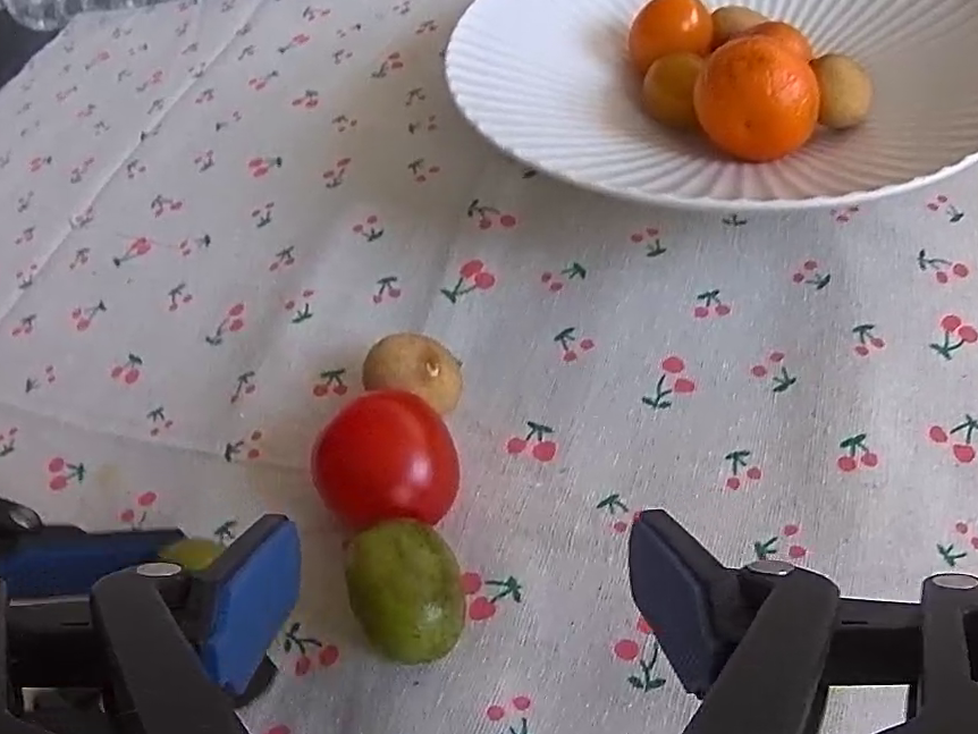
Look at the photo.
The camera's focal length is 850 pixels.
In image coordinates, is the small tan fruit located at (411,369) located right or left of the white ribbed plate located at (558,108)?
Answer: left
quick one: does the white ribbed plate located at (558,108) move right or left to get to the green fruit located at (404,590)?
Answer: left
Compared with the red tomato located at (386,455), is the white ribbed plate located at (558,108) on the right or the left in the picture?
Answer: right
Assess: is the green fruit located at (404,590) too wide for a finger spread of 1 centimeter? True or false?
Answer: true
